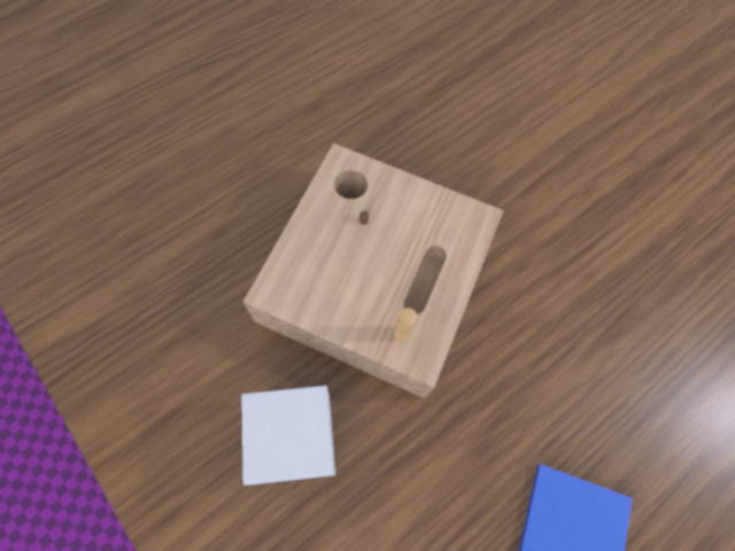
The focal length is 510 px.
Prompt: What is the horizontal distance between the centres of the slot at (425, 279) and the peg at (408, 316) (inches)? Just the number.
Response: 1.7

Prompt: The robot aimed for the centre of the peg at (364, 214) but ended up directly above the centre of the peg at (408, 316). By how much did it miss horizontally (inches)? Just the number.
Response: 3.5

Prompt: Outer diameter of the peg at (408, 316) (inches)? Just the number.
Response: 0.4

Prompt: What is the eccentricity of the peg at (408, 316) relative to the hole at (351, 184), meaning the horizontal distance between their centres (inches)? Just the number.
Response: 4.7

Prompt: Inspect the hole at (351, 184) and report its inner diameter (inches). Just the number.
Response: 1.0

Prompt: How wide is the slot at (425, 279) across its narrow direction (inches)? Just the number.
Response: 0.6

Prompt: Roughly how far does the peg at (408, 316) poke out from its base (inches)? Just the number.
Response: 1.6

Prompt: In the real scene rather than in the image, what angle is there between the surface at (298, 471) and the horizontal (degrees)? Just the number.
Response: 0

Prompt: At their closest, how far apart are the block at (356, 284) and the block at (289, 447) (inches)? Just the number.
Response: 1.1

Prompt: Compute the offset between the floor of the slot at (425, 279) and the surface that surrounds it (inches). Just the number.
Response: 0.7

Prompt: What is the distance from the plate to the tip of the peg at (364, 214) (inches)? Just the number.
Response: 0.4

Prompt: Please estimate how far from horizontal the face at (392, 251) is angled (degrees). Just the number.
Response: 0

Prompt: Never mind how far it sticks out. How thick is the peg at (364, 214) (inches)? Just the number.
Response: 0.3

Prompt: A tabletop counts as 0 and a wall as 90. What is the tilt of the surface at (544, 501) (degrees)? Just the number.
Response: 0

